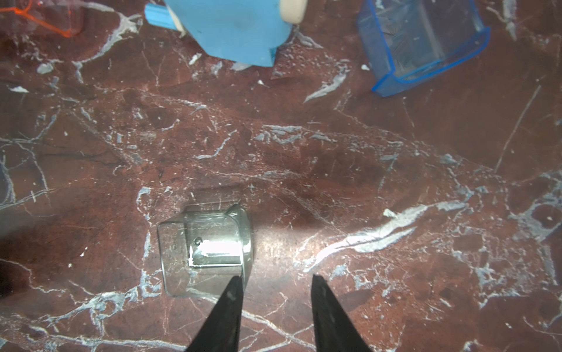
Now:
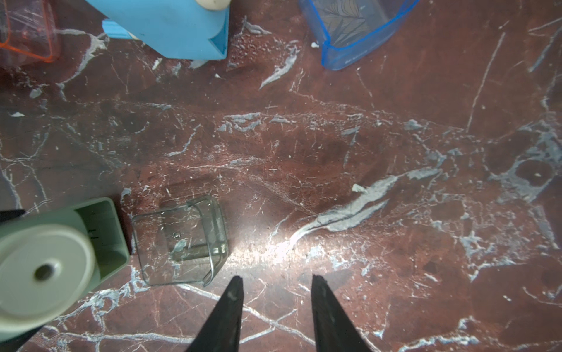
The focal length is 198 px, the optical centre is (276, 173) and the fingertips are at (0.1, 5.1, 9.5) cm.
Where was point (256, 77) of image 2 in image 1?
[302, 90]
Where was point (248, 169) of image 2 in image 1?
[282, 183]
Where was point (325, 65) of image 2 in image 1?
[376, 90]
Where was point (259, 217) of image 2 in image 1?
[288, 232]
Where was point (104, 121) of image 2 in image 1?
[127, 111]
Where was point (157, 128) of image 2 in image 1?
[187, 128]
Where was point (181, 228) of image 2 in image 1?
[203, 235]
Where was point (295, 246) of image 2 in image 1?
[321, 263]
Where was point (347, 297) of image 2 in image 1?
[366, 315]
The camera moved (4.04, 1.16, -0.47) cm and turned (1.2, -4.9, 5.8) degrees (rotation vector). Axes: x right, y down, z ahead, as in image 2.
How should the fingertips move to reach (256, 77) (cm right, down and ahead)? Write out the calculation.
Match in image 1: (302, 90)
Lens distortion: small
Without the rotation = (302, 90) rotated by (-1.2, 4.9, -5.8) degrees = (311, 91)
Shift in x = 311 − 256 = 55 px
Pixels from centre = 311 − 276 = 35 px
Depth = (focal length × move right − pixels from centre × move ahead) ÷ shift = (198 × 4.04 − 35 × (-0.47)) ÷ 55 = (799.92 − (-16.45)) ÷ 55 = 816.37 ÷ 55 = 14.8 cm
Right of the camera ≈ -1.5 cm
Down from the camera ≈ -6.7 cm
From the fingertips = (right, down, depth) − fingertips = (-1.5, -6.7, 14.8) − (0.1, 5.1, 9.5) = (-1.6, -11.8, 5.3) cm
Would closing now pinch that exact spot? no
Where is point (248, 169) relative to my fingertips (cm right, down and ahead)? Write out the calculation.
Match in image 1: (282, 183)
Lens distortion: small
Without the rotation = (282, 183) rotated by (-1.2, 4.9, -5.8) degrees = (300, 186)
Shift in x = 300 − 248 = 52 px
Pixels from centre = 300 − 276 = 24 px
Depth = (focal length × move right − pixels from centre × move ahead) ÷ shift = (198 × 4.04 − 24 × (-0.47)) ÷ 52 = (799.92 − (-11.28)) ÷ 52 = 811.2 ÷ 52 = 15.6 cm
Right of the camera = (x − centre x) × depth ÷ focal length = (248 − 276) × 15.6 ÷ 198 = -2.2 cm
Down from the camera = (y − centre y) × depth ÷ focal length = (169 − 173) × 15.6 ÷ 198 = -0.3 cm
From the fingertips = (right, down, depth) − fingertips = (-2.2, -0.3, 15.6) − (0.1, 5.1, 9.5) = (-2.3, -5.4, 6.1) cm
Would closing now pinch that exact spot? no
